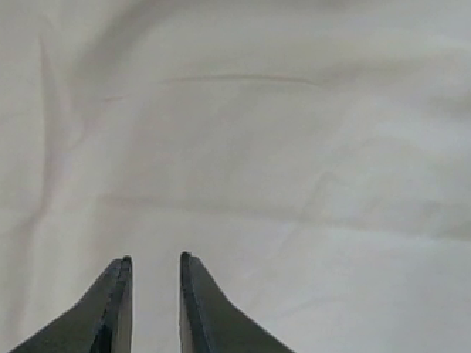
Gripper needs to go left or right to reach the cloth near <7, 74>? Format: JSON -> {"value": "left"}
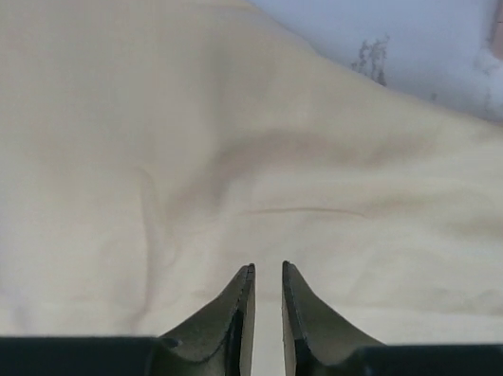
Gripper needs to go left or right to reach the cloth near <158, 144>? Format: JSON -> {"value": "left"}
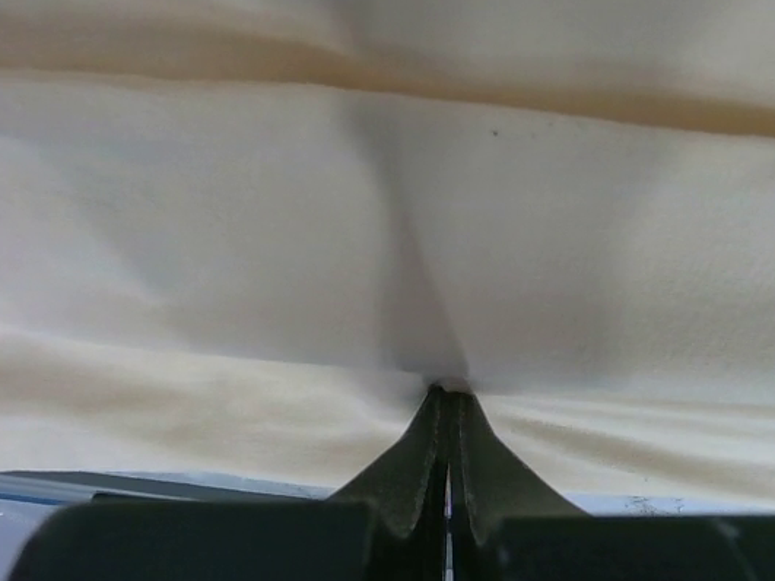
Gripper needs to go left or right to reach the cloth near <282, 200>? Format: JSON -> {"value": "left"}
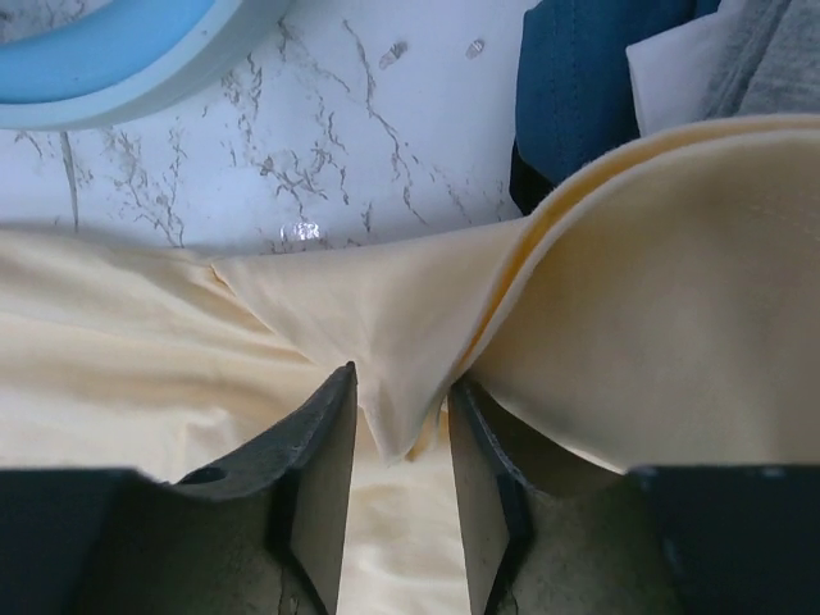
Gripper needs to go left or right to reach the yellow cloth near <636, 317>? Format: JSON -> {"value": "right"}
